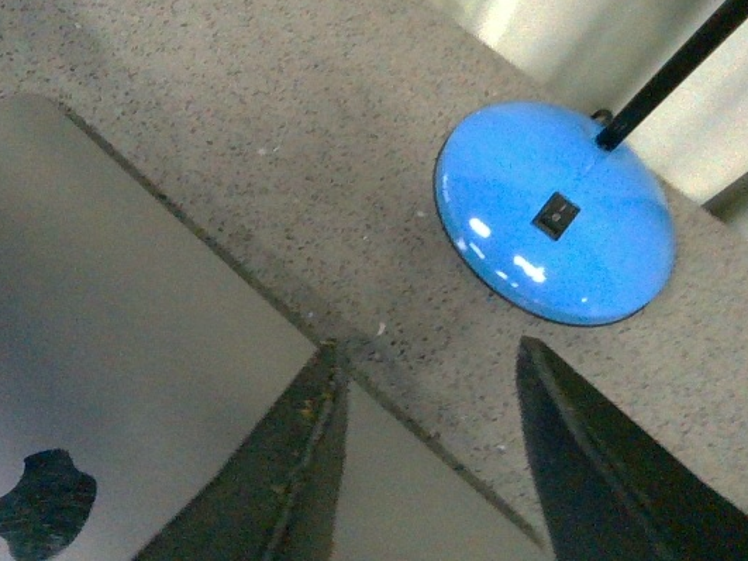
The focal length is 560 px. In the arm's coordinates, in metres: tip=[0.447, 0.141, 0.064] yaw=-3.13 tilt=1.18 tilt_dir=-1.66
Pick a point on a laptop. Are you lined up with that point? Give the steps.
Laptop: pixel (103, 362)
Where the gripper would land if lowered straight down: (308, 502)
Offset right in the image ≈ -0.082 m
Offset up in the image ≈ 0.042 m
Image right, in the arm's axes = (cos(yaw), sin(yaw)) = (cos(-3.13), sin(-3.13)) = (-1.000, -0.012)
Image up, in the arm's axes = (-sin(yaw), cos(yaw)) = (0.012, -1.000)
Move = offset right × image right + offset up × image up = -0.082 × (-1.000, -0.012) + 0.042 × (0.012, -1.000) = (0.083, -0.041) m
Goal = tip + move = (0.447, 0.141) + (0.083, -0.041) = (0.530, 0.100) m
Length of the move = √(0.083² + (-0.041)²) = 0.093 m
Lined up (within 0.02 m)? 0.093 ≥ 0.02, so no
